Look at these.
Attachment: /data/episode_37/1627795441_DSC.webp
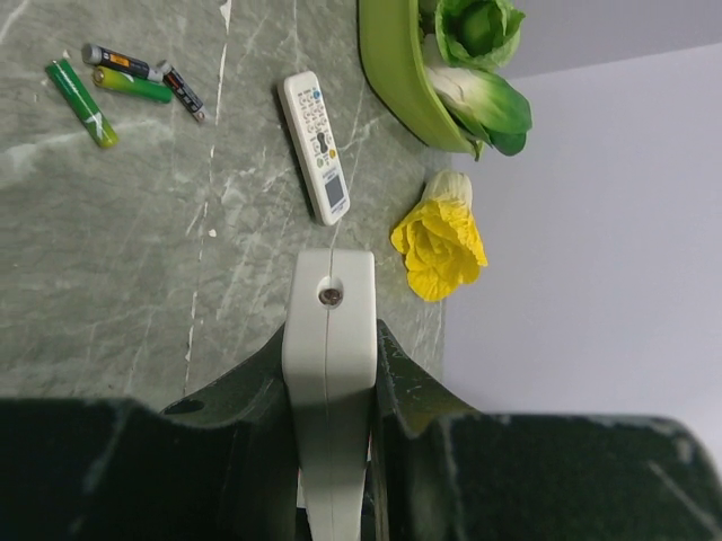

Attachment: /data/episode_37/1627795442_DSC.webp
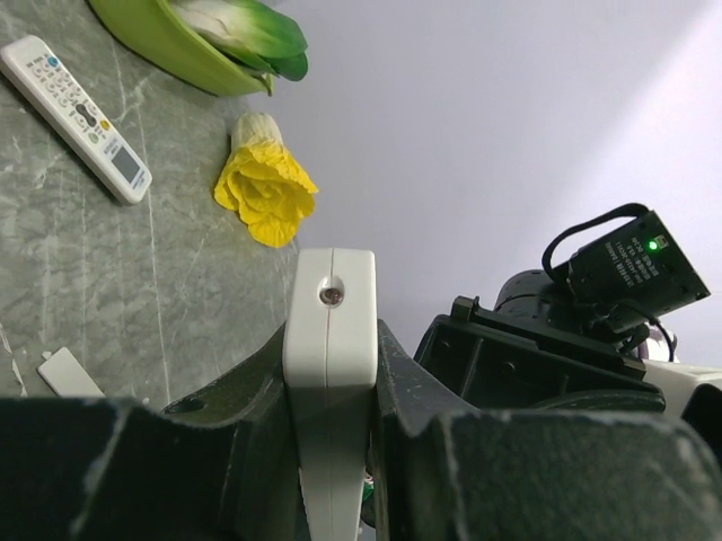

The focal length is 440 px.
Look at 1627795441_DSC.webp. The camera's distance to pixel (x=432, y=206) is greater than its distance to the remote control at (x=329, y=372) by 507 mm.
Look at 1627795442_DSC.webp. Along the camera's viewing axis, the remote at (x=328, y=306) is 95 mm out.
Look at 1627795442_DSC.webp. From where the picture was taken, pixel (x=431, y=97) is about 813 mm away.
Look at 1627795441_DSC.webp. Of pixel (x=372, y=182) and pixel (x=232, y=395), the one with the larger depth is pixel (x=372, y=182).
